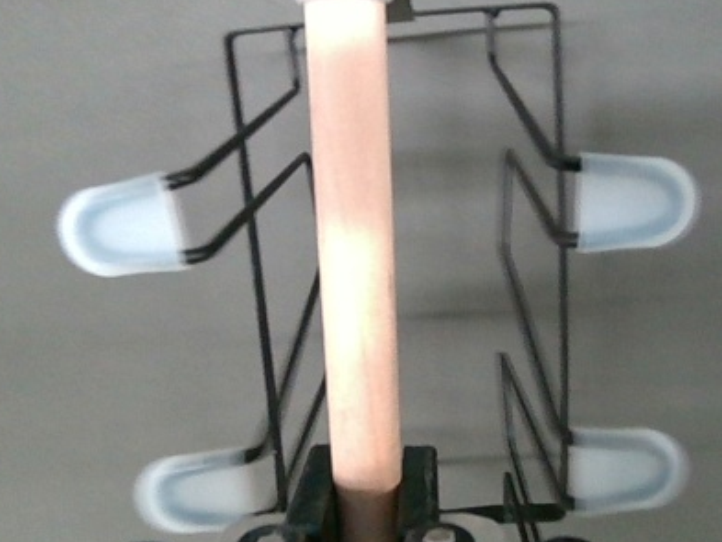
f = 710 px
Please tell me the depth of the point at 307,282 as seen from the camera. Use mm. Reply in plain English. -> Looking through the camera, the point at 307,282 is about 384 millimeters away.
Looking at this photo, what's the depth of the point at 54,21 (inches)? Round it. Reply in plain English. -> The point at 54,21 lies at roughly 14 inches from the camera.
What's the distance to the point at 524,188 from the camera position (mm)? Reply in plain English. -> From the lens, the point at 524,188 is about 347 millimeters away.
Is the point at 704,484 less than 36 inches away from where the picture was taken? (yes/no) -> Yes.
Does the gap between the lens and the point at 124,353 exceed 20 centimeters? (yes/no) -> Yes.
